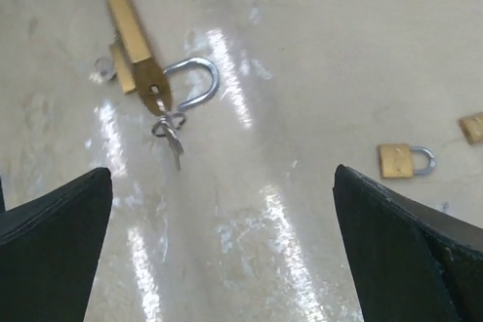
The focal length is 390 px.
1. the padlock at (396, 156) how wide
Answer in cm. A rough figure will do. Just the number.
4
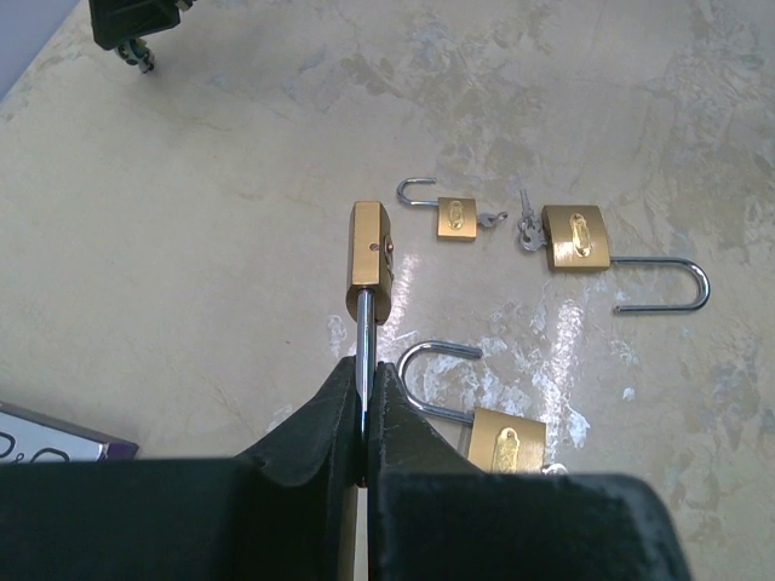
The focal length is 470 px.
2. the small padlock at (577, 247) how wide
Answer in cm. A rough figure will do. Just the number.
5
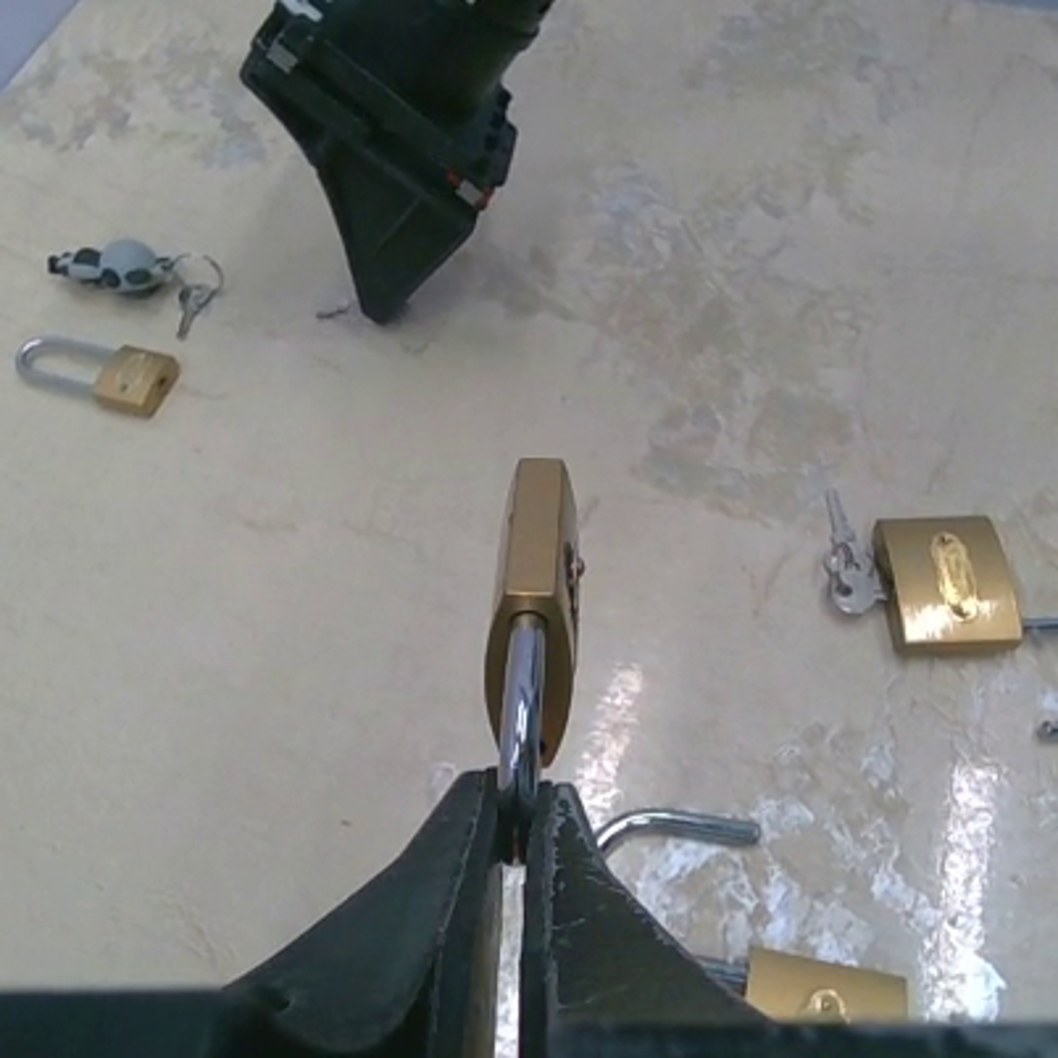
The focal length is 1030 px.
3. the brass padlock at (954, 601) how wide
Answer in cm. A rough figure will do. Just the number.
5
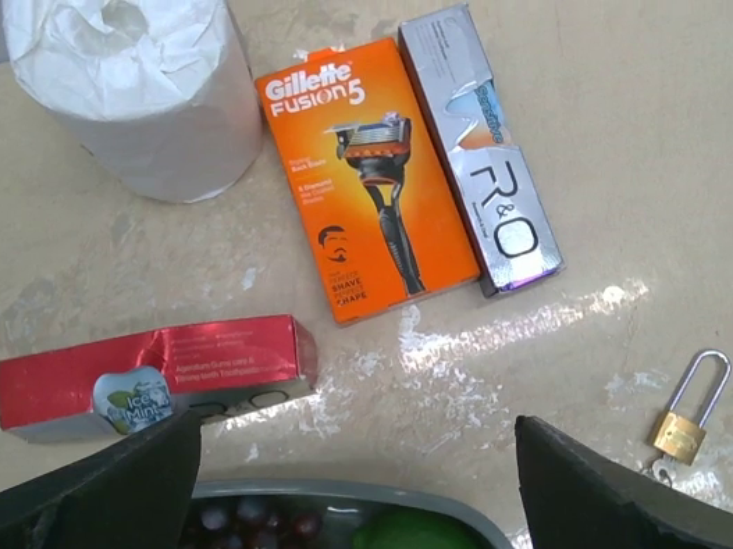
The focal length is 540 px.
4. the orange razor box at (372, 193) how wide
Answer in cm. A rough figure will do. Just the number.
10
